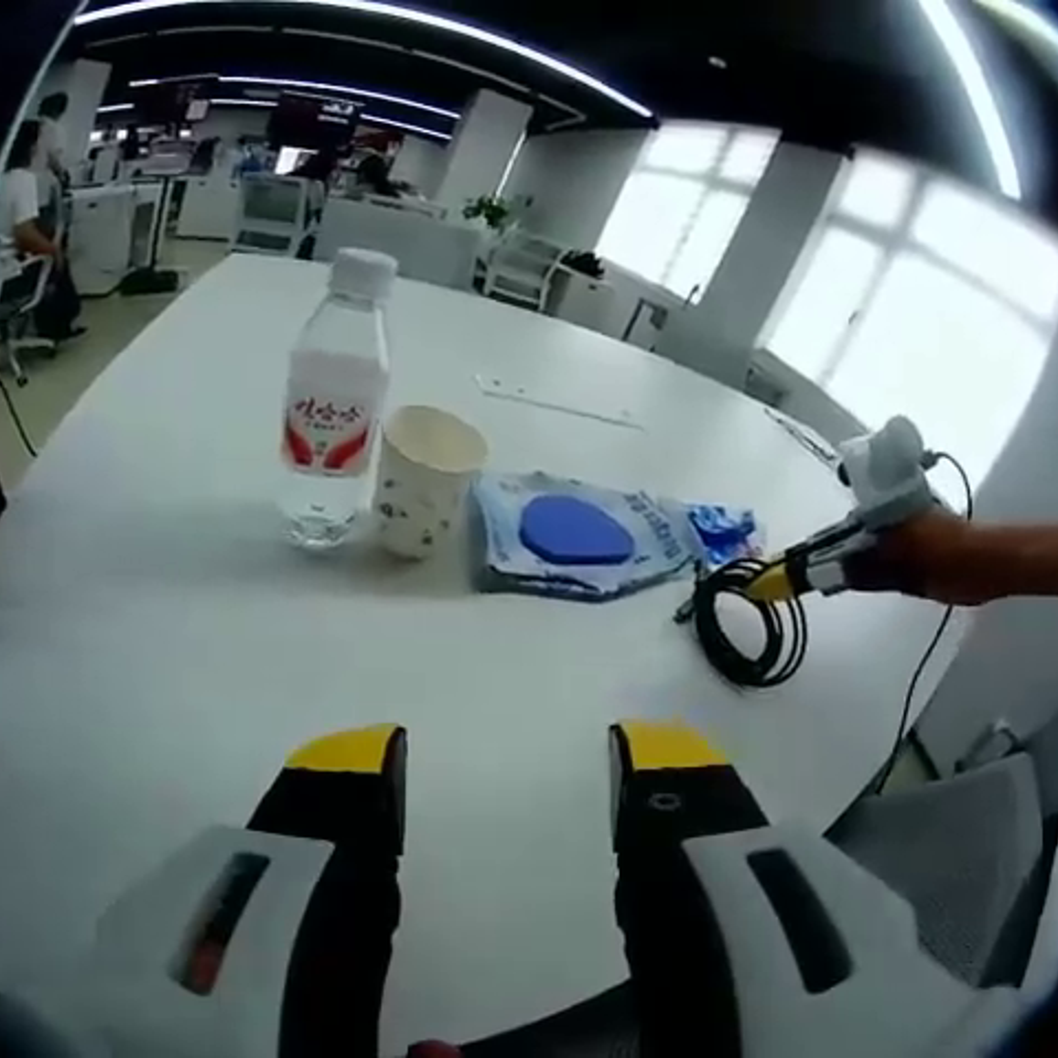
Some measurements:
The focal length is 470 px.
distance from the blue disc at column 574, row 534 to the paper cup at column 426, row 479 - 16 centimeters
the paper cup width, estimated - 5 centimeters
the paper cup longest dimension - 10 centimeters
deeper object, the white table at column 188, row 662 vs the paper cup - the paper cup
